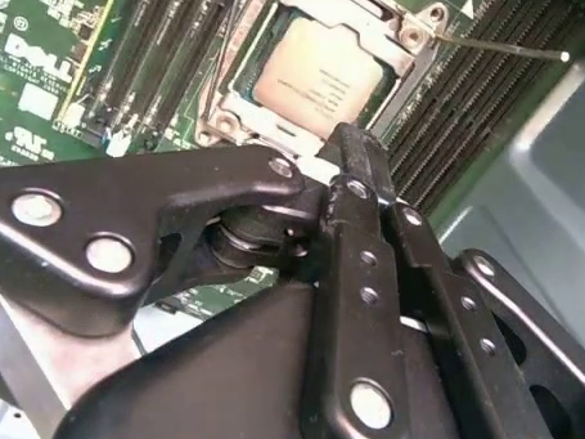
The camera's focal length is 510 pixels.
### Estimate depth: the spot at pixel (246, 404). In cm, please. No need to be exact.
About 6 cm.

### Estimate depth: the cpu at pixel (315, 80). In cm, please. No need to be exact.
About 21 cm.

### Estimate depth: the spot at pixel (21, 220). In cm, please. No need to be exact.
About 7 cm.

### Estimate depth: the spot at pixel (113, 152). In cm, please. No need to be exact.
About 21 cm.

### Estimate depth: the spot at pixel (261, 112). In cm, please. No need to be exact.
About 21 cm.

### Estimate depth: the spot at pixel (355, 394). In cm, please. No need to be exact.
About 6 cm.

